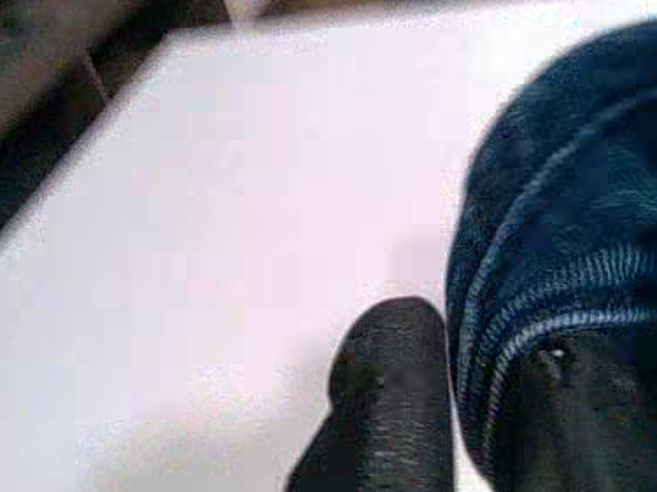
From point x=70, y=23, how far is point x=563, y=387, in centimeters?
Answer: About 98.9 centimeters.
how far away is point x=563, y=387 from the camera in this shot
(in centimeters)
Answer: About 7.1 centimeters.
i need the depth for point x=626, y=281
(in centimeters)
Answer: About 8.8 centimeters.
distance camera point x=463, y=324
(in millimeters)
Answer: About 89 millimeters.
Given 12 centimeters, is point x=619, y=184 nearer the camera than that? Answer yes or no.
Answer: Yes.
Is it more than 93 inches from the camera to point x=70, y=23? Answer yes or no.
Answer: No.
